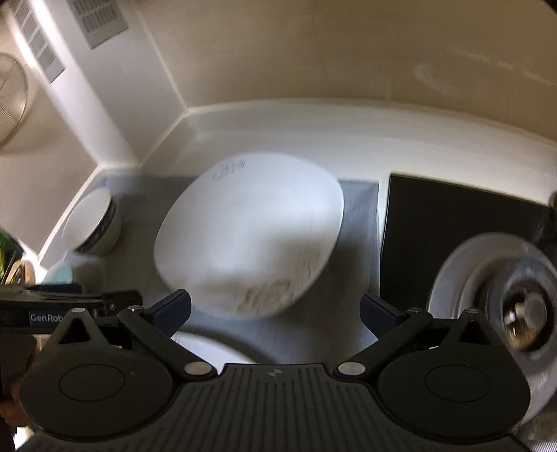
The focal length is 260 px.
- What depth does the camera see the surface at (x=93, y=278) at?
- about 32.1 centimetres
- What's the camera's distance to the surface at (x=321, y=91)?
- about 33.0 centimetres
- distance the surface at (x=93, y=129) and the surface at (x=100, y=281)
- about 24.6 centimetres
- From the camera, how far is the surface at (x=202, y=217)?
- about 31.7 centimetres
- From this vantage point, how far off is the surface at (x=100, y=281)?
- about 31.4 centimetres
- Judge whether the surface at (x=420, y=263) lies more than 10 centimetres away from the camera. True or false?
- true
